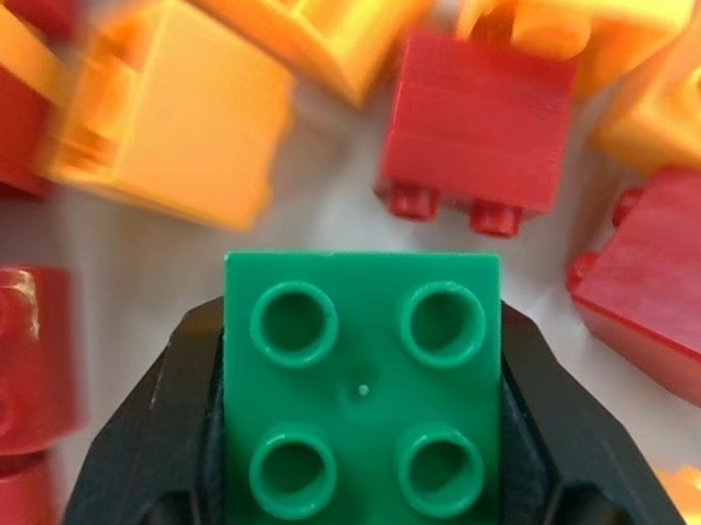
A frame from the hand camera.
What's the distance to the green block at (362, 408) from the camera position? No need to be exact. Tell me briefly.

It's about 3 inches away.

